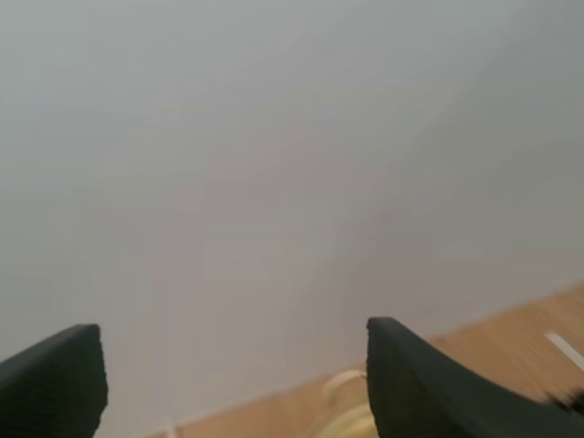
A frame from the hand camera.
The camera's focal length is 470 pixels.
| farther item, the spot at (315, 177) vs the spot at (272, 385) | the spot at (272, 385) |
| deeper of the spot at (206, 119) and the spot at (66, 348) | the spot at (206, 119) |
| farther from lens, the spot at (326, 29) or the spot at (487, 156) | the spot at (487, 156) |
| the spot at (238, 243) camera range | 18.4 inches |
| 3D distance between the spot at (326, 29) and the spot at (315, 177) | 5.2 inches |
